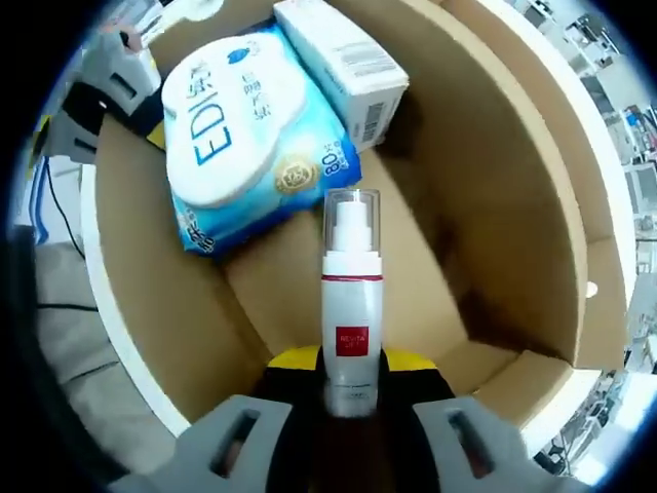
1. Distance of pixel (470,340) from the lens? A rough figure will do. Write numbers in words.
Fourteen centimetres
2. At what distance from the camera does pixel (180,173) appear? A rough figure will do. Write numbers in words.
Seven centimetres
3. depth from camera for pixel (187,349)
A rough figure will do. Write numbers in words.
Seven centimetres
4. Quick one: depth of pixel (512,363)? A rough figure will do. Write numbers in words.
Eight centimetres
5. Depth to pixel (430,175), please. A rough figure will do. Write numbers in words.
Eleven centimetres
6. If you measured from the camera, how much farther would pixel (399,231) be than pixel (196,242)? A rough figure will do. Write numbers in words.
Five centimetres
